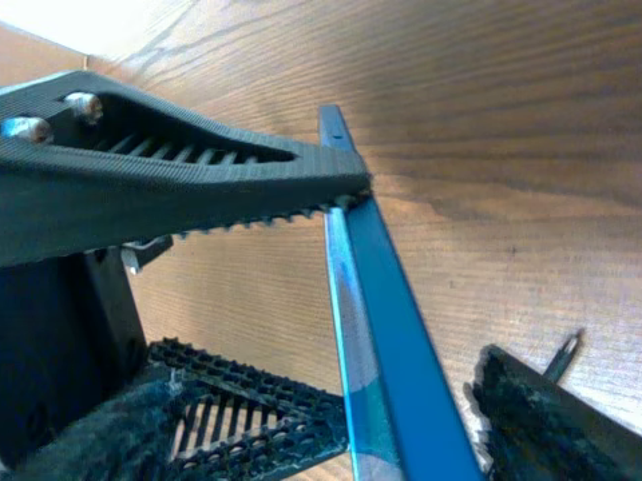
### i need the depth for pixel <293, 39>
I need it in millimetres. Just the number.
374

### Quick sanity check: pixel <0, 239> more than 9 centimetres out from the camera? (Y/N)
N

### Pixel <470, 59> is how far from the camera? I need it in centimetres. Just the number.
25.4

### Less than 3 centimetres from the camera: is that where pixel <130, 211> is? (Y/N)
N

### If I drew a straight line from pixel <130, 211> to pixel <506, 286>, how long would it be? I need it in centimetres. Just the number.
20.1

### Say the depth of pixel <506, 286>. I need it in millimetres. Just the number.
224

